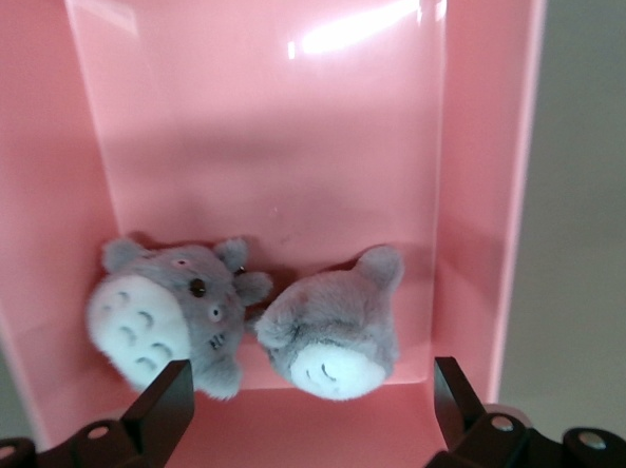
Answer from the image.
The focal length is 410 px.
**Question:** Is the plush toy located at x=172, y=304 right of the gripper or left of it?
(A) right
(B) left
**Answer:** B

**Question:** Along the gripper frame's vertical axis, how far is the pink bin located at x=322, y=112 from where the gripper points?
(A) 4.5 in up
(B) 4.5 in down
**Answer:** A

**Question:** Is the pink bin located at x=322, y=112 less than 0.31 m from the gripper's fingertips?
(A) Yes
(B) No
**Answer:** A

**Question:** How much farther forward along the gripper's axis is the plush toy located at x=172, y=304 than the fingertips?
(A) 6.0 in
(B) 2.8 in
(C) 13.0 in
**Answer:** B

